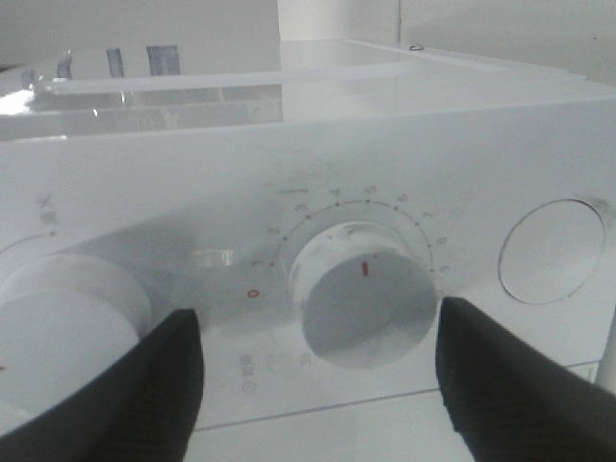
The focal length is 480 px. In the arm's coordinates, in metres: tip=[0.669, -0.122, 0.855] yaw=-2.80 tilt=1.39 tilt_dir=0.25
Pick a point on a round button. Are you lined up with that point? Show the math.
Round button: pixel (552, 251)
Spot straight below the gripper: (308, 338)
Offset right in the picture ≈ -0.013 m (measured in the arm's xy plane; from this camera angle, the point appears right of the landing spot)
Offset up in the picture ≈ 0.014 m
Picture right, in the arm's axes = (cos(yaw), sin(yaw)) = (cos(-2.80), sin(-2.80)) = (-0.942, -0.335)
Picture up, in the arm's axes = (-sin(yaw), cos(yaw)) = (0.335, -0.942)
Move = offset right × picture right + offset up × picture up = -0.013 × (-0.942, -0.335) + 0.014 × (0.335, -0.942) = (0.017, -0.009) m
Goal = tip + move = (0.669, -0.122) + (0.017, -0.009) = (0.686, -0.131) m
Length of the move = √(0.017² + (-0.009)²) = 0.019 m
Lined up (within 0.02 m)? 0.019 < 0.02, so yes
